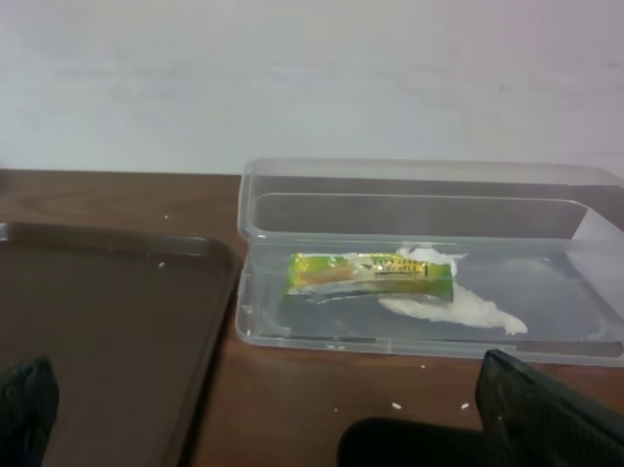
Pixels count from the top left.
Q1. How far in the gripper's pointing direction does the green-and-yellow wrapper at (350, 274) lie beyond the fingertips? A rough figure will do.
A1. 23cm

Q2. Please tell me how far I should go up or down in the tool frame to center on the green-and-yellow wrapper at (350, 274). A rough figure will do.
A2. 10cm down

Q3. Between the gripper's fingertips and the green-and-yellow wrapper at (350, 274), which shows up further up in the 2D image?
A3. the green-and-yellow wrapper at (350, 274)

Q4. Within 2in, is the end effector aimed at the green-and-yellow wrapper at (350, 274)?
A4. no

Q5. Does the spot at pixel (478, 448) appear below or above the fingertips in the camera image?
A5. below

